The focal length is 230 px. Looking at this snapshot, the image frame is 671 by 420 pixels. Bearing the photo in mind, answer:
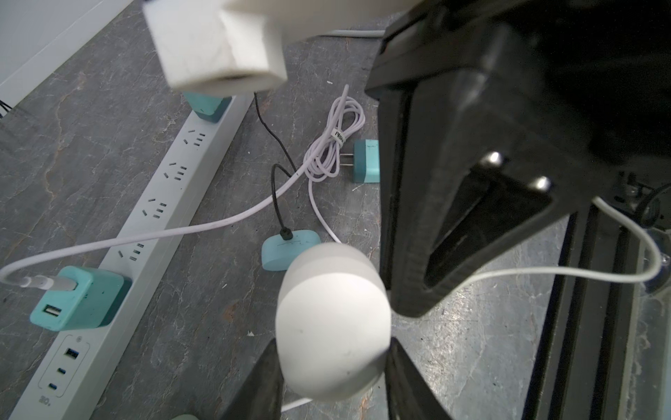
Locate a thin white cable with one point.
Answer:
(544,271)

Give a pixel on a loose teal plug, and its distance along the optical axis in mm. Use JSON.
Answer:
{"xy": [366, 162], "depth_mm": 248}

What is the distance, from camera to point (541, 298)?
0.229 metres

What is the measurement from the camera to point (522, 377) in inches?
8.23

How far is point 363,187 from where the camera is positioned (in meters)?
0.271

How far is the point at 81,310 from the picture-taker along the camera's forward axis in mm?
175

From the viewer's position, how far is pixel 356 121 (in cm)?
29.6

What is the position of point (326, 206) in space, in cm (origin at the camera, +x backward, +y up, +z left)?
(-26.5, 0.6, 0.7)

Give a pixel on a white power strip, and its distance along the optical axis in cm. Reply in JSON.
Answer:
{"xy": [174, 174], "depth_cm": 25.0}

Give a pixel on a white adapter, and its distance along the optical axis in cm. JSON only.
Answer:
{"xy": [214, 47], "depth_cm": 6.1}

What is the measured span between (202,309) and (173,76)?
0.762ft

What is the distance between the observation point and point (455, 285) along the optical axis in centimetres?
9.7

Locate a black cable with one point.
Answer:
(286, 233)

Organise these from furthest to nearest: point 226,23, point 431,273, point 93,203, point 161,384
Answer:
1. point 93,203
2. point 161,384
3. point 431,273
4. point 226,23

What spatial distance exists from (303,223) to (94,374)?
8.62 inches

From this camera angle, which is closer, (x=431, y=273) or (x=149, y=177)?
(x=431, y=273)

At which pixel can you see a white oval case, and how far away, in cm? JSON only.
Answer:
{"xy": [331, 320], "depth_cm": 7.6}

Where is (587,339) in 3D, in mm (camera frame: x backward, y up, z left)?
(-213, -108, -231)

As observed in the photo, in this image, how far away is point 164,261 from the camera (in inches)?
9.56

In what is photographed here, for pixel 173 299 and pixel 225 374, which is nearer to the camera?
pixel 225 374

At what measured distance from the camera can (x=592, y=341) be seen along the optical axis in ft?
0.696

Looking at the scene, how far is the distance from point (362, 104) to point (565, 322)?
0.998ft

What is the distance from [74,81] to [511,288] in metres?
0.618
